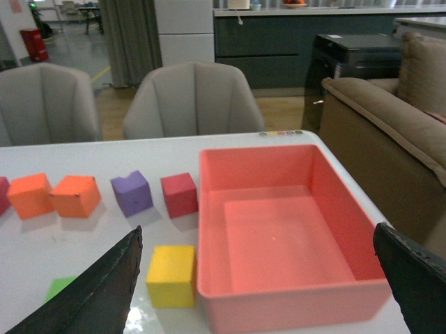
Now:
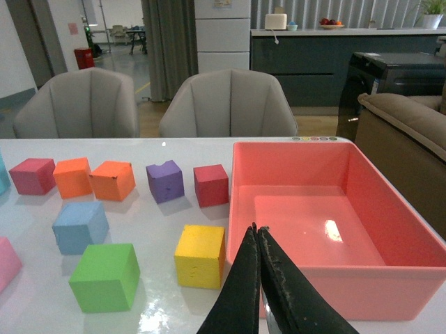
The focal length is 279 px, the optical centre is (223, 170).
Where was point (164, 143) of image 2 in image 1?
[128, 147]
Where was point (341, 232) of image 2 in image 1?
[308, 239]
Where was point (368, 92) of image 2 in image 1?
[332, 76]
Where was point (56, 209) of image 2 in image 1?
[16, 232]
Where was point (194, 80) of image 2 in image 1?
[156, 75]
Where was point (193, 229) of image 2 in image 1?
[163, 251]
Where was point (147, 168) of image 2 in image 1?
[112, 181]
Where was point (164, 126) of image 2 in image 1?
[128, 126]
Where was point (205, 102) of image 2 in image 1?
[170, 97]
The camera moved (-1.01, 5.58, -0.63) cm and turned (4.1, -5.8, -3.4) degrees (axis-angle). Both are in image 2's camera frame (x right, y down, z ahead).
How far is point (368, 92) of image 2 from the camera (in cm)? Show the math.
In image 1: (332, 76)
Lens distortion: small
Corrected for the turn = (332, 76) rotated by (-4.1, 5.8, 3.4) degrees = (368, 101)
Parallax in y = 101 - 92 = 9 px, too small to triangulate
Depth ~ 179.9 cm
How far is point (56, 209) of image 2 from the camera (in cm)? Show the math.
In image 1: (16, 232)
Lens distortion: small
Corrected for the turn = (16, 232) rotated by (-4.1, 5.8, 3.4) degrees = (50, 237)
Parallax in y = 237 - 209 = 28 px
Pixels from centre = 237 - 170 = 67 px
Depth = (focal length * move down - pixels from centre * move ahead) / parallax = (279 * 5.58 - 67 * (-0.63)) / 28 = (1556.82 - (-42.21)) / 28 = 1599.03 / 28 = 57.1 cm
